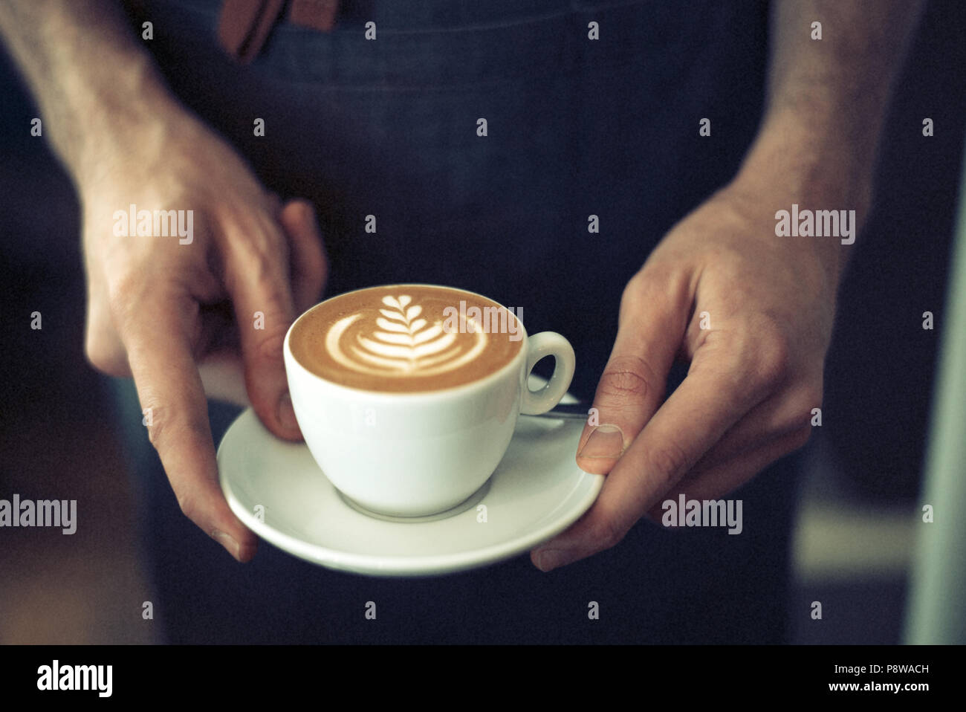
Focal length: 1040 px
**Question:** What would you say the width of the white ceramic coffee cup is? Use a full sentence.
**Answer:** The width across the white ceramic coffee cup works out to 9.2 cm.

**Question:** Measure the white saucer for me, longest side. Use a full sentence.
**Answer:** The estimate for the length of the white saucer is 14.6 cm.

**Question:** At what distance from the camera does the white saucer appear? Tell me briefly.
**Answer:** The scene depth at the white saucer is 40.2 cm.

